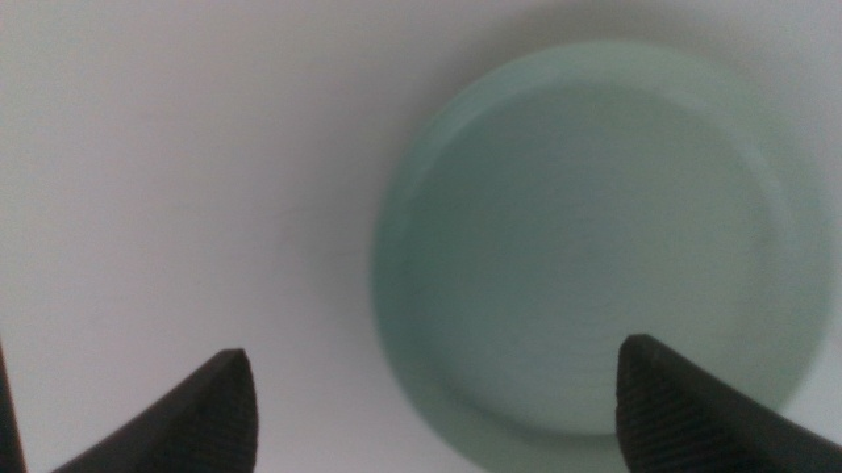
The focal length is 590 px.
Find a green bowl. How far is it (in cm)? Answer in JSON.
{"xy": [603, 210], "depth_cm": 24.2}
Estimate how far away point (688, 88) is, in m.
0.237
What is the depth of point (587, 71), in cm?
23.4
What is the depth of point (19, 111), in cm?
23.1
